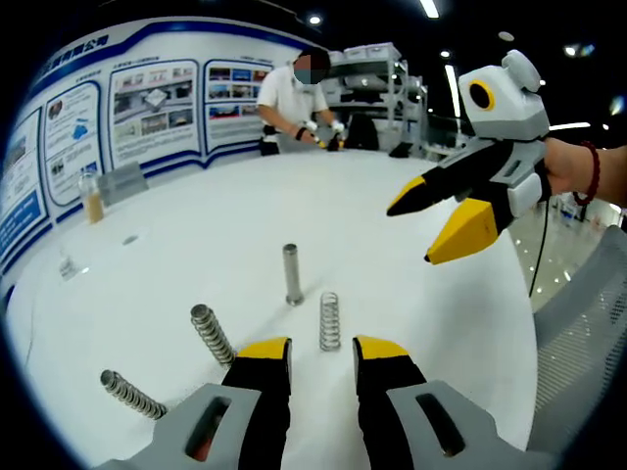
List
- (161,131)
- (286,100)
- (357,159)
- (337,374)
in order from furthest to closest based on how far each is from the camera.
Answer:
(161,131) > (286,100) > (357,159) > (337,374)

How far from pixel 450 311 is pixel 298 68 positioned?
1.568 m

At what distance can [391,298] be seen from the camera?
0.614 feet

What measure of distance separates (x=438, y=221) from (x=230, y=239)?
1.179ft

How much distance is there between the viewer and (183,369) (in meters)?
0.112

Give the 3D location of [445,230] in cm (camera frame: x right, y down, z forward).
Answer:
(7.1, -0.5, 10.2)

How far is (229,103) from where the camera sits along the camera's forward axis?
1.788 meters

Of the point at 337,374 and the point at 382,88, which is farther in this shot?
the point at 382,88

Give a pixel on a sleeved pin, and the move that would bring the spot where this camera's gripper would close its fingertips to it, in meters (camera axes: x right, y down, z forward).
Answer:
(214, 332), offset (-0.067, -0.002, -0.008)

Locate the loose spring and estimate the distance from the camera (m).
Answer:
[331,321], 0.158 m

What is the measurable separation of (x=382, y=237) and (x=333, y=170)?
19.38 inches

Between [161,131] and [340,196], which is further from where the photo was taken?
[161,131]

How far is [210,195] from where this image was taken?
496mm

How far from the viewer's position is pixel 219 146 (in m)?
1.939

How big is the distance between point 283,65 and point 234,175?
8.353 ft

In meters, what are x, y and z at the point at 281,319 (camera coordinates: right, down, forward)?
(-0.031, 0.068, 0.167)

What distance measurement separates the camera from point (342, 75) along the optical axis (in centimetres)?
221.9

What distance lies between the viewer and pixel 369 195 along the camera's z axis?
466mm

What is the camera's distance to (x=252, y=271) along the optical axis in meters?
0.223
